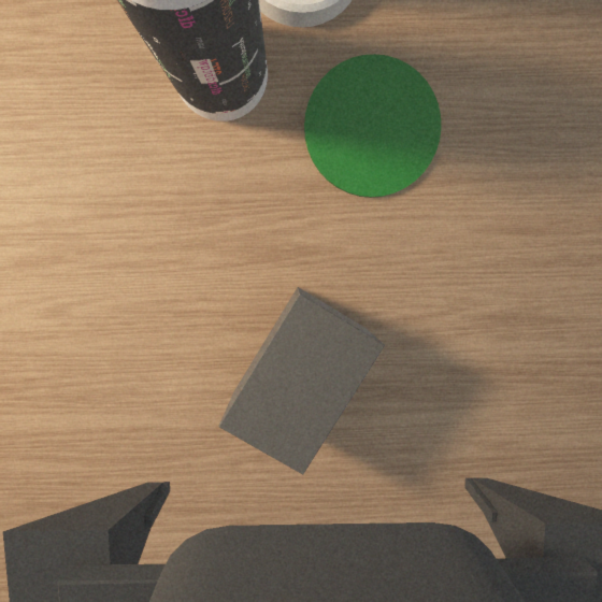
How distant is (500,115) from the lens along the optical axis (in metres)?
0.293

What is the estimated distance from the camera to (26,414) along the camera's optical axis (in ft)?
1.000

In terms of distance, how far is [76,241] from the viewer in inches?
11.57

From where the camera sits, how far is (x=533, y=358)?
12.23 inches

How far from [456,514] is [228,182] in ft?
1.028

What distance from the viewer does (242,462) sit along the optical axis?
31.3 centimetres

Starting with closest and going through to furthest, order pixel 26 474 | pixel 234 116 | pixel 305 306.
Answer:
1. pixel 305 306
2. pixel 234 116
3. pixel 26 474

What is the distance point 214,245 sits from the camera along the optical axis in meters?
0.297

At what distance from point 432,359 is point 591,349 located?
12.4 centimetres

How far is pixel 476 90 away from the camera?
0.291 meters

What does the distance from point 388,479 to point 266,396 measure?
146 millimetres

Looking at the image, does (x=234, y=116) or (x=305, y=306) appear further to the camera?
(x=234, y=116)

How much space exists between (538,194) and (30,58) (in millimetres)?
377

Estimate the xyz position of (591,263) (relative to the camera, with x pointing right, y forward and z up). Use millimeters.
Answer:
(221, 305, 28)

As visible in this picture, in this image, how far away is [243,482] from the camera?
31.4 centimetres

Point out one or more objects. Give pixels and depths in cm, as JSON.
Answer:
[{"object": "coaster", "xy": [372, 125], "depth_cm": 28.8}, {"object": "block", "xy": [300, 381], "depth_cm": 23.8}]

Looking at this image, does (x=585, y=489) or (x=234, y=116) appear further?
(x=585, y=489)

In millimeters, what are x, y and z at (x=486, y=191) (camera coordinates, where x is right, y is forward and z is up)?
(138, 298, 81)
